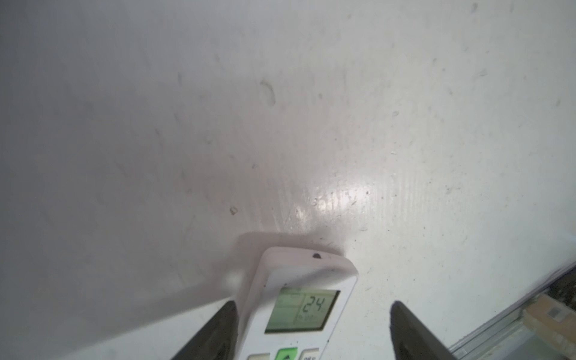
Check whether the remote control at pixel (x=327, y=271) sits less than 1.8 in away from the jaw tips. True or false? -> True.
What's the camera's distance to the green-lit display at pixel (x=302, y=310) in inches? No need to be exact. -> 4 in.
